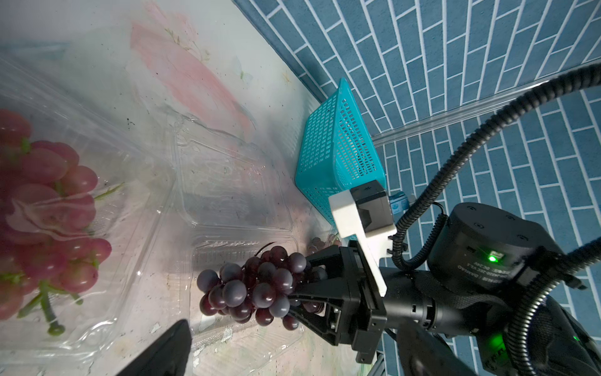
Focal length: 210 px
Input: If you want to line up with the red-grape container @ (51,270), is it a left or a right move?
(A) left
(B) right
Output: A
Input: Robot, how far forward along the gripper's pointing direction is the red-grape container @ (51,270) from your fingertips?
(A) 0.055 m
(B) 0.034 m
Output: B
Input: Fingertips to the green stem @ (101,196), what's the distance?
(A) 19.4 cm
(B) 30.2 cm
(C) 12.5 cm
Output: A
